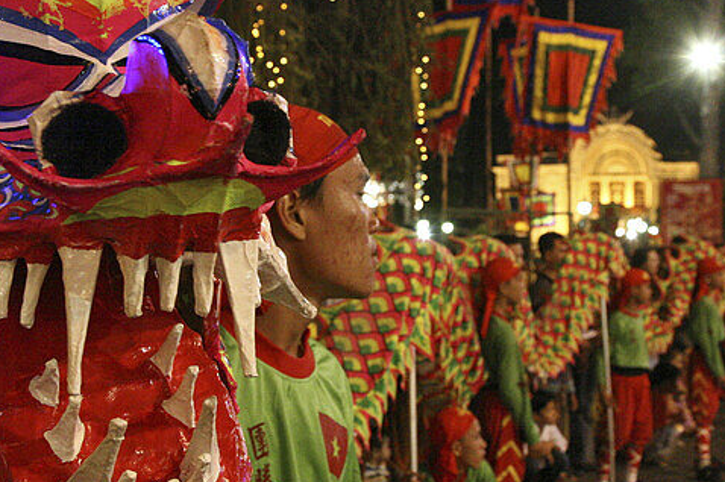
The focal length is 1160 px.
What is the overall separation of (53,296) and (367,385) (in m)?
2.14

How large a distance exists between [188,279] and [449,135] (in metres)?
12.2

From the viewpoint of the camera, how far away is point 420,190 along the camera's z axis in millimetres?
14101

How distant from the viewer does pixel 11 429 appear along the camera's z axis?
134 cm

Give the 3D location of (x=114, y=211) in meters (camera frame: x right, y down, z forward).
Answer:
(-0.28, -0.03, 1.30)

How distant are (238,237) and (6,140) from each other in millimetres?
309

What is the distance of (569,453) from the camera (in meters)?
11.8

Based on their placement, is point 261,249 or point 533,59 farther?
point 533,59

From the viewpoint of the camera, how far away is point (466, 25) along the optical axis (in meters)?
13.1

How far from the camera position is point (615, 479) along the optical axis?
32.5 ft

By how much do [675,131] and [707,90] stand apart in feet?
45.0

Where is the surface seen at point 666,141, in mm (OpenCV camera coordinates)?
(13050, -4279, 50275)

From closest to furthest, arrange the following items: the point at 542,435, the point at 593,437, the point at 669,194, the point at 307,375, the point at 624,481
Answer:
the point at 307,375, the point at 542,435, the point at 624,481, the point at 593,437, the point at 669,194

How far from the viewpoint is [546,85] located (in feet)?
52.5

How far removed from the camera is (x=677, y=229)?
14921mm

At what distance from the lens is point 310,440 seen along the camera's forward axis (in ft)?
8.33

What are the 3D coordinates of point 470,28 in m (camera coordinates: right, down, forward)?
(1.22, -2.40, 13.08)

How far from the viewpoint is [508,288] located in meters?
6.58

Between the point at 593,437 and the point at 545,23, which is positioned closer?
the point at 593,437

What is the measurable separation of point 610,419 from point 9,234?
864 cm

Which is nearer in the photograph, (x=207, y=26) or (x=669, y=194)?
(x=207, y=26)

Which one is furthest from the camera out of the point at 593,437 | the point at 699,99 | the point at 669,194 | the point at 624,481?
the point at 699,99

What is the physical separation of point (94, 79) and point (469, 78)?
12.2 metres
